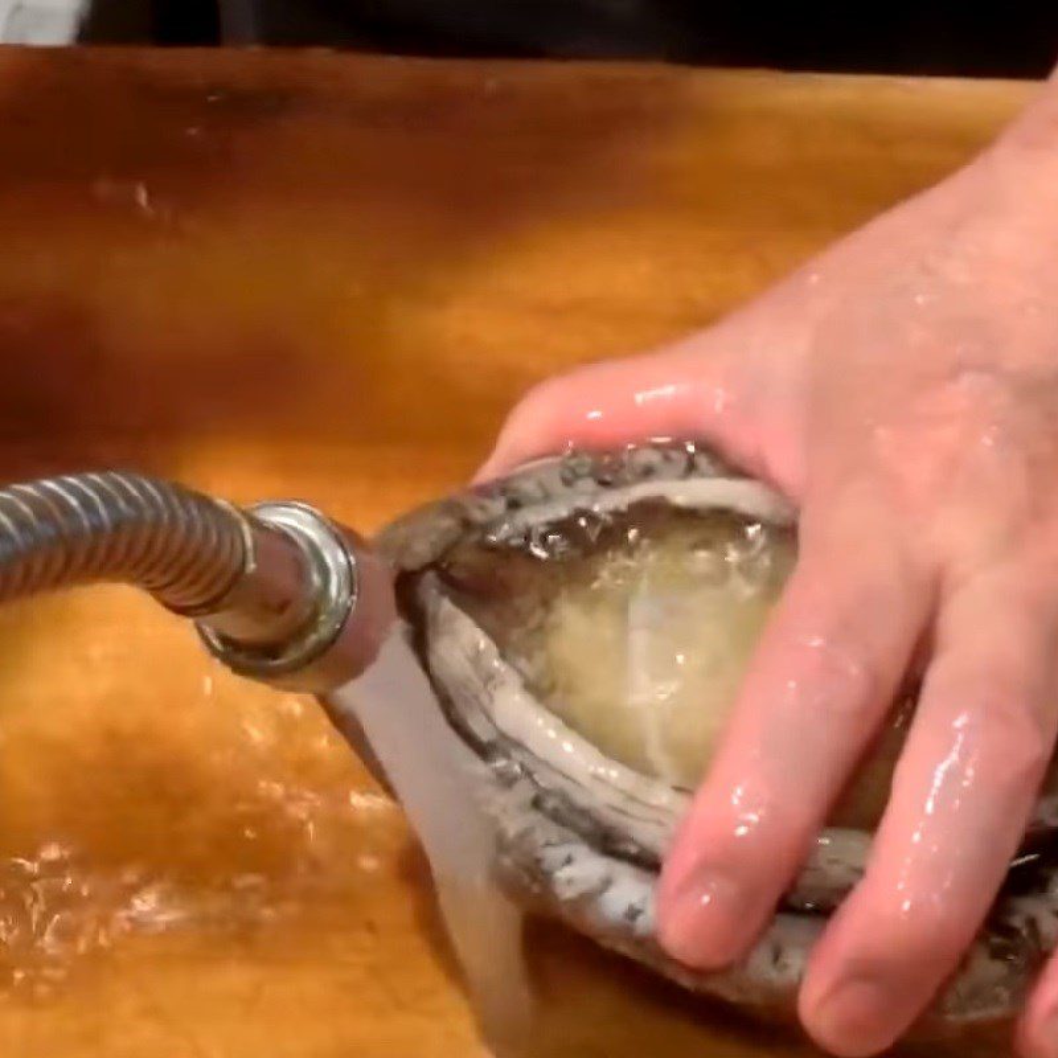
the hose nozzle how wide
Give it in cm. 2.9 cm.
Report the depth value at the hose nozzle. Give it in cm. 51.5 cm.
